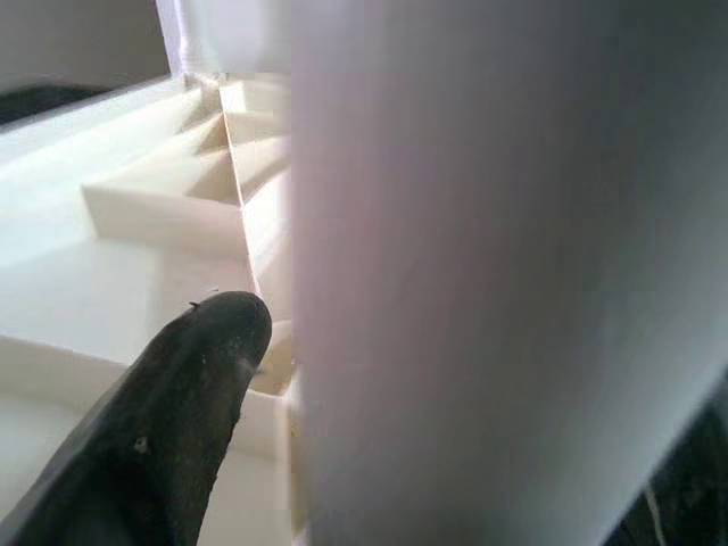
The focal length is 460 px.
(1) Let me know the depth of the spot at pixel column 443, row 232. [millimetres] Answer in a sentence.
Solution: The spot at pixel column 443, row 232 sits about 49 millimetres away.
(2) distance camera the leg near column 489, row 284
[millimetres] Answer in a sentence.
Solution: I'd say 46 millimetres.
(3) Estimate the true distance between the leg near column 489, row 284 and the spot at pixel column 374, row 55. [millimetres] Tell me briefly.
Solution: Roughly 53 millimetres in a straight line.
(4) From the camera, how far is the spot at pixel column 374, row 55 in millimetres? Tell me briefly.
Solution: Estimated at 80 millimetres.
